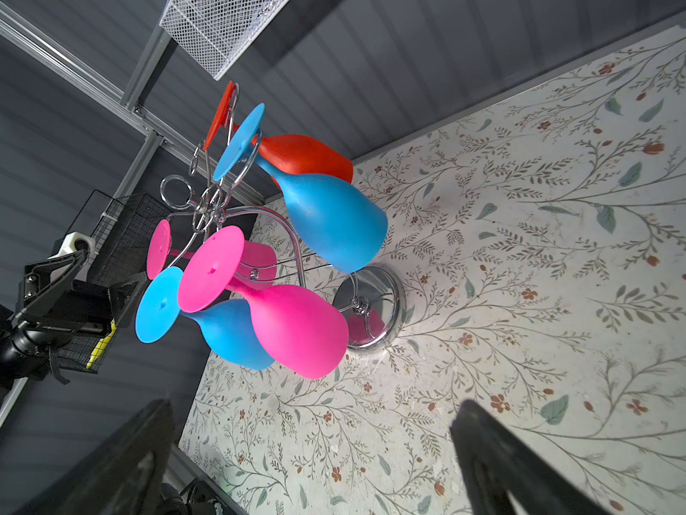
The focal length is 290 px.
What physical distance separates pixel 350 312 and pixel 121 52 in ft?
2.440

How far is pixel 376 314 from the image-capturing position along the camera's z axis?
1.580 ft

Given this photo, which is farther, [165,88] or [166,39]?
[165,88]

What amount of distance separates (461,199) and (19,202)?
35.87 inches

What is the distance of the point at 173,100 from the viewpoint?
2.297 feet

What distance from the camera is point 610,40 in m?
0.465

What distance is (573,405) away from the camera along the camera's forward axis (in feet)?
1.028

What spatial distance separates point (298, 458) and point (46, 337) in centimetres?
39.7

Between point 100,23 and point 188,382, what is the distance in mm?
841

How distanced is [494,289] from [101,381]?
86.0 cm

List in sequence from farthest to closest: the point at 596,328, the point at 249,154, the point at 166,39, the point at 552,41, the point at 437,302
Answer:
the point at 166,39 → the point at 552,41 → the point at 437,302 → the point at 596,328 → the point at 249,154

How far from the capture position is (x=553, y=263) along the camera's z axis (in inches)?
14.75

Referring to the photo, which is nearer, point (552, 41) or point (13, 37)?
point (552, 41)

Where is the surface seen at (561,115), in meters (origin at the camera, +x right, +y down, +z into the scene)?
(0.311, -0.192, 0.446)

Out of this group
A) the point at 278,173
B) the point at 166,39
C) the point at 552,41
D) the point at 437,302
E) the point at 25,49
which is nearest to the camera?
the point at 278,173

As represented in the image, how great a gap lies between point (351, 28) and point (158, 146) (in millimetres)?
621

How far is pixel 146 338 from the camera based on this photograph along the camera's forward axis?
0.256 meters

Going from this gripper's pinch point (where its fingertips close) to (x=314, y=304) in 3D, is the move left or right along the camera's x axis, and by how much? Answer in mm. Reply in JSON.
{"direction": "left", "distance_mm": 22}

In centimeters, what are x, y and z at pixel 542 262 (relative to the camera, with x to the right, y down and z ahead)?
(24.4, 0.5, 38.3)

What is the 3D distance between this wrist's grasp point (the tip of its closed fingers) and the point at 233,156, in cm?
20.5

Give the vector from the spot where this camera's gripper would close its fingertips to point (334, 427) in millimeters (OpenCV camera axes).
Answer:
(-9, 205, 371)

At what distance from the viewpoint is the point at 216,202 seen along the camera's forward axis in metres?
0.308

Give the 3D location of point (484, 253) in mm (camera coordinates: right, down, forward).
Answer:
(198, -5, 432)

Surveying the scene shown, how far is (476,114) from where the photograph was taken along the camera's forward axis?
54.6 centimetres

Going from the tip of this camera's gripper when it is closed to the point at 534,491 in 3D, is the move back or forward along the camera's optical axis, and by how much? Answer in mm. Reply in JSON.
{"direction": "back", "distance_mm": 28}

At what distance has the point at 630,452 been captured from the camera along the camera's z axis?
28.0cm

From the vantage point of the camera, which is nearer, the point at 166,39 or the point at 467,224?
the point at 467,224
